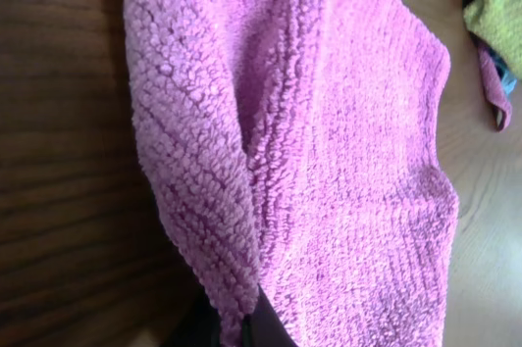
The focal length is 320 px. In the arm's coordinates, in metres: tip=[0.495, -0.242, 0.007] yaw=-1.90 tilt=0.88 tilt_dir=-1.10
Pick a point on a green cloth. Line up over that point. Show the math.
Green cloth: pixel (502, 21)
Going straight down, the gripper lands at: (200, 282)
Error right in the picture ≈ 0.330 m
Error up in the picture ≈ 0.218 m
Picture right, in the arm's axes = (cos(yaw), sin(yaw)) = (cos(-1.90), sin(-1.90)) = (-0.323, -0.946)
Picture up, in the arm's axes = (-sin(yaw), cos(yaw)) = (0.946, -0.323)
Move = error right × picture right + error up × picture up = 0.330 × (-0.323, -0.946) + 0.218 × (0.946, -0.323) = (0.100, -0.383) m
Goal = tip + move = (0.495, -0.242) + (0.100, -0.383) = (0.595, -0.625) m
Distance to move = √(0.100² + (-0.383)²) = 0.396 m
Lined up to begin with (within 0.02 m)? 0.396 ≥ 0.02, so no
